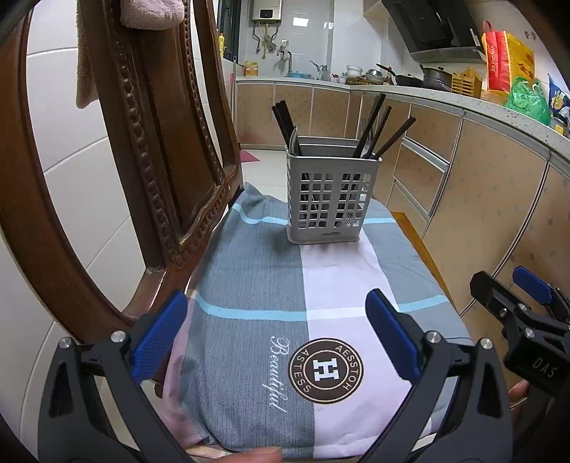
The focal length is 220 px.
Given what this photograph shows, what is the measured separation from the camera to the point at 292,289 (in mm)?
301

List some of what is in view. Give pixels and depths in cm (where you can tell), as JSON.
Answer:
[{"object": "grey slotted utensil holder", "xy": [330, 199], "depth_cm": 33.4}, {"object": "spoon", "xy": [294, 141], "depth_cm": 29.3}, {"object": "cluttered counter", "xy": [445, 89]}]

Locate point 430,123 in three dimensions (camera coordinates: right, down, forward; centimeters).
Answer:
(67.6, -46.6, 69.6)

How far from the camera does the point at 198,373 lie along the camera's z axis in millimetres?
185

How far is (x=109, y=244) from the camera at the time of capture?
569mm

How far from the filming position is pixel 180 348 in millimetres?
182

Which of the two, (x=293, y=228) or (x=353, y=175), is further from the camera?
(x=293, y=228)

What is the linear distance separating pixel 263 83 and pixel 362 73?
1.020 m

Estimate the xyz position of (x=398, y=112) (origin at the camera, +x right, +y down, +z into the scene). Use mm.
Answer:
(693, -663, 961)

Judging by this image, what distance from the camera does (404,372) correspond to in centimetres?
6.0

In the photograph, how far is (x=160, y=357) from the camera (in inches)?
2.88

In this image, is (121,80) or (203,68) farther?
(203,68)

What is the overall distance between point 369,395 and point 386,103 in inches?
58.33

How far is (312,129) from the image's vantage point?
2.080 metres

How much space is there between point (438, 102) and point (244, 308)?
39.96 inches

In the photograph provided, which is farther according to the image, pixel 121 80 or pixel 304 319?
pixel 304 319

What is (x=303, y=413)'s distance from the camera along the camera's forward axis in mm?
161

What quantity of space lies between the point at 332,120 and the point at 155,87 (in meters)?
2.194
